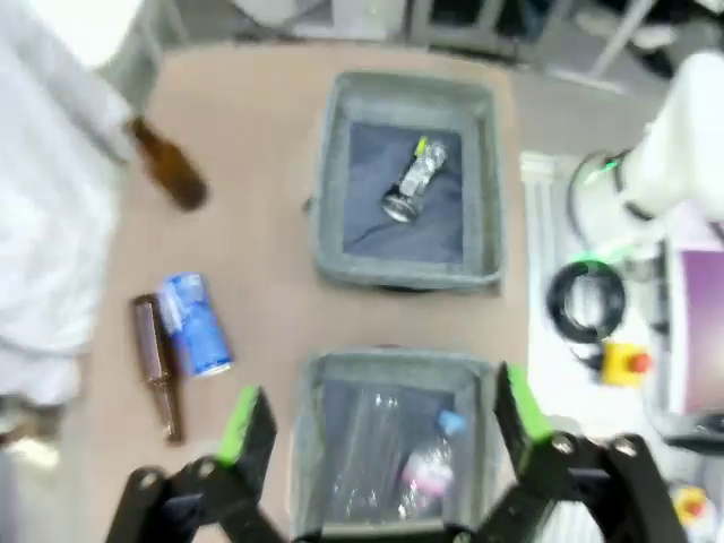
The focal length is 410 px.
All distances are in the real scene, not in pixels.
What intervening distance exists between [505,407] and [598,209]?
2.035ft

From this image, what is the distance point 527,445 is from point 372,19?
175.6 centimetres

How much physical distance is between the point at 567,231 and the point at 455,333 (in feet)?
1.157

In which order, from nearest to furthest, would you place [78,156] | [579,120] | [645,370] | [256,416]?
[256,416], [78,156], [645,370], [579,120]

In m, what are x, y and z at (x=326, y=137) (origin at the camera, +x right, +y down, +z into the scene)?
(-0.046, -0.172, 0.481)

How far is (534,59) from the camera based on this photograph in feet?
4.976

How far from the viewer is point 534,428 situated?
3.92 inches

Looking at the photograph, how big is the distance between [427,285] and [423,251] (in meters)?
0.078

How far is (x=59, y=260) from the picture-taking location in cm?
43.0

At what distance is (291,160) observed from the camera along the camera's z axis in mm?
559

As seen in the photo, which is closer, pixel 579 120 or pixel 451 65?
pixel 451 65

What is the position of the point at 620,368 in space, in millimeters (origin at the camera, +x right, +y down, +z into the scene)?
(432, 152, 585)

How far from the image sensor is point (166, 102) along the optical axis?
578mm

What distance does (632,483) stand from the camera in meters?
0.071

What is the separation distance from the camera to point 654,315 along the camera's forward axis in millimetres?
659

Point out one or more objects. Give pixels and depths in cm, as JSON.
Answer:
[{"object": "blue can", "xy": [195, 325], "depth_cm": 45.6}, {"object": "black can", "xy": [413, 181], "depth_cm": 50.8}]

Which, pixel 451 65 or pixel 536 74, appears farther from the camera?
pixel 536 74

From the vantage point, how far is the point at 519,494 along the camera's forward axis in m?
0.077
